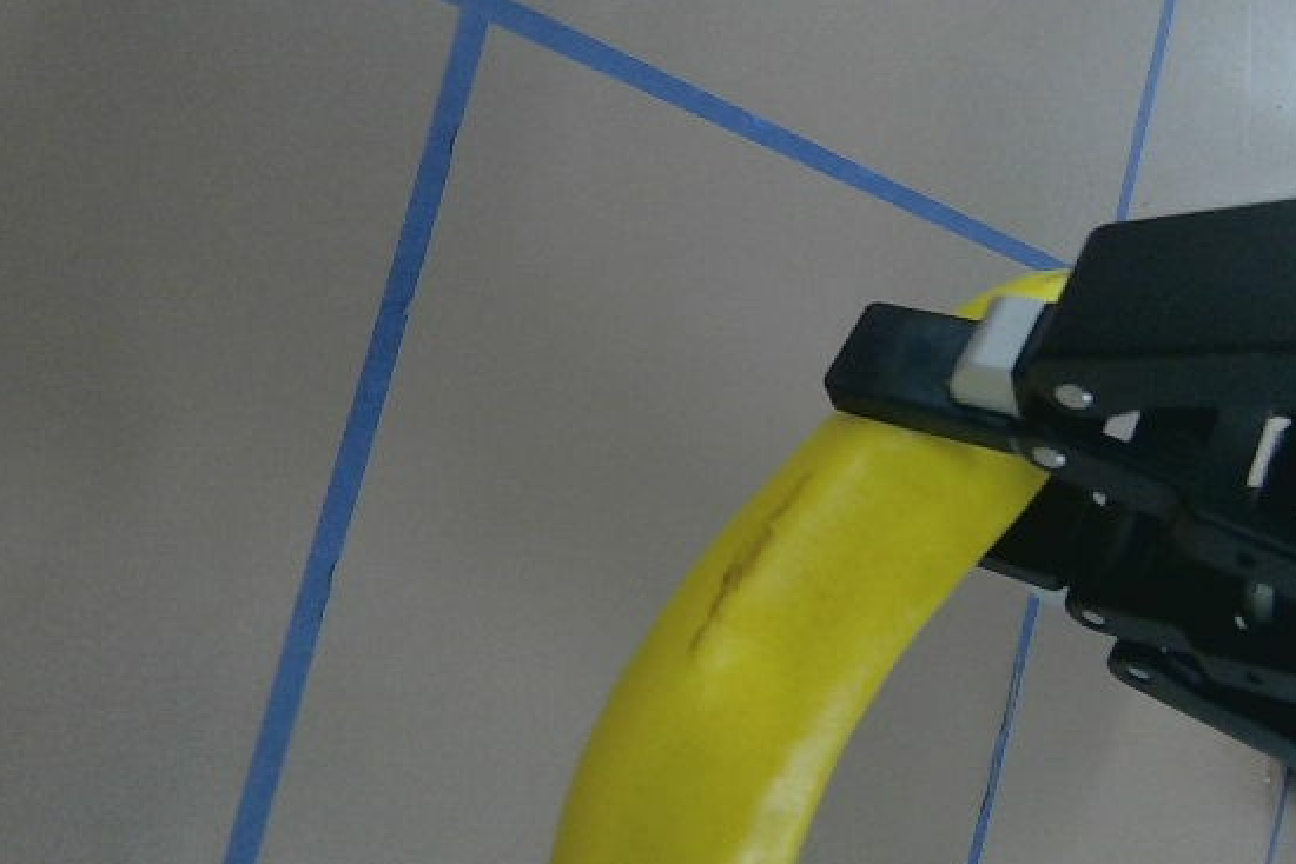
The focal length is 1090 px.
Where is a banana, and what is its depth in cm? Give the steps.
Pixel: (734, 709)
Edges: (674, 597), (861, 717)
Apparent size = √((861 − 674)² + (717 − 597)²) = 222 px
Real size ≈ 3.8 cm
Depth = focal length × real size / apparent size = 1090 × 3.8 / 222 = 18.7 cm
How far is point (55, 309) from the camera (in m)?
0.291
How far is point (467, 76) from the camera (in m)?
0.358
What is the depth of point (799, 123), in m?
0.453
